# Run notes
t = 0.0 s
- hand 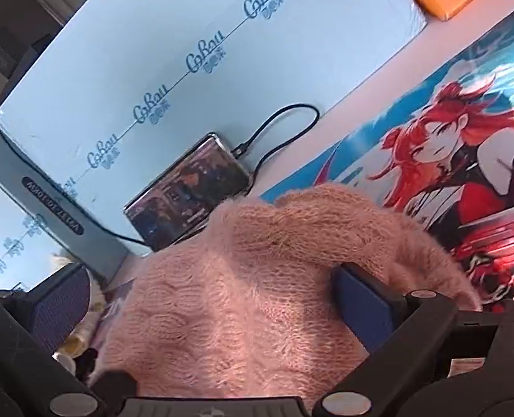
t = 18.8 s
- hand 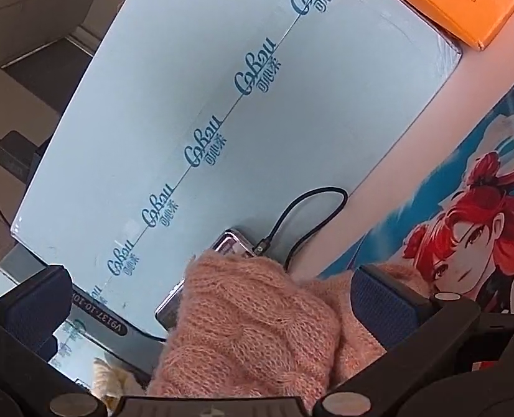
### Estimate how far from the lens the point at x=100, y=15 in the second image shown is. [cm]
410.2

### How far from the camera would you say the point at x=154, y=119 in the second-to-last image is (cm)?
50.7

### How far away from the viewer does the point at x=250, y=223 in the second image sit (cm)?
45.1

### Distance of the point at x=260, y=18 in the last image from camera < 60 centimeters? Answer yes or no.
yes

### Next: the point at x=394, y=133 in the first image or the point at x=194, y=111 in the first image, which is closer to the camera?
point at x=394, y=133 in the first image

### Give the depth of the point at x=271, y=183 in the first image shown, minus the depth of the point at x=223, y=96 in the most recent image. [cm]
7.5

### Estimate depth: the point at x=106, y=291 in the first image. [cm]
61.2

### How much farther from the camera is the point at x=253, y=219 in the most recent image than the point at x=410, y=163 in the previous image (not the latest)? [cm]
13.8

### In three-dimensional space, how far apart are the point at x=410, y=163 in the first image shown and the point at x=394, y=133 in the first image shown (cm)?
5.4

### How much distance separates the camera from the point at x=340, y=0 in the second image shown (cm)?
35.3

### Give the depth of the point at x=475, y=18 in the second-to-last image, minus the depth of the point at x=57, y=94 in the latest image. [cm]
-313.8

